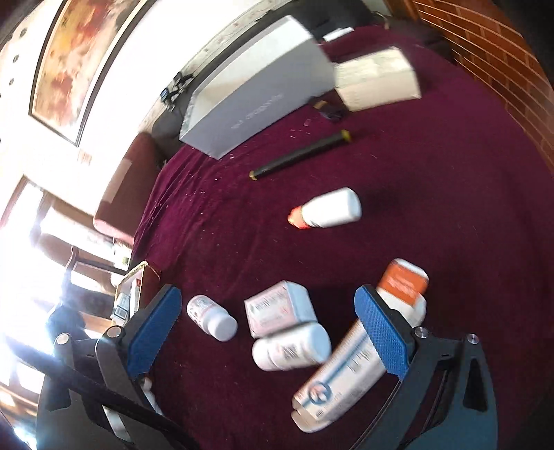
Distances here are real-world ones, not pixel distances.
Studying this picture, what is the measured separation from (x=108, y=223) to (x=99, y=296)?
667mm

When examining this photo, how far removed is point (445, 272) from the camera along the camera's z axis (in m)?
0.12

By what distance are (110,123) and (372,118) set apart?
87.92 inches

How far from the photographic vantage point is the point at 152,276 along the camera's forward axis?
381 millimetres

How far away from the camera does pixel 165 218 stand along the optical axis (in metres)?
0.51

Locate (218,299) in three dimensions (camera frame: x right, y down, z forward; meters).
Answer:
(-0.062, 0.094, 0.265)

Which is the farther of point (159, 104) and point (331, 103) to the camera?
point (159, 104)

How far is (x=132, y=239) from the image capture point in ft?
4.49

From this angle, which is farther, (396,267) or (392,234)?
(392,234)

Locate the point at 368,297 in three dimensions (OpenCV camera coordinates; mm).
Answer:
(49, 33, 89)

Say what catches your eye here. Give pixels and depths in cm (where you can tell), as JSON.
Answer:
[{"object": "white bottle", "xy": [291, 350], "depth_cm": 13.4}, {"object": "small pink-white box", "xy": [279, 308]}, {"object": "long orange-ended box", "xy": [360, 350]}]

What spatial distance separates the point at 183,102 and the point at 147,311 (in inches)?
63.33

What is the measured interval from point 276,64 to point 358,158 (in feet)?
0.58

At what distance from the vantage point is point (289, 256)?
0.723 feet

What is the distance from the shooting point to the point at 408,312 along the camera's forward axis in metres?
0.11

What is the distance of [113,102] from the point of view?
1.29m

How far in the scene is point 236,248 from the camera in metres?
0.28
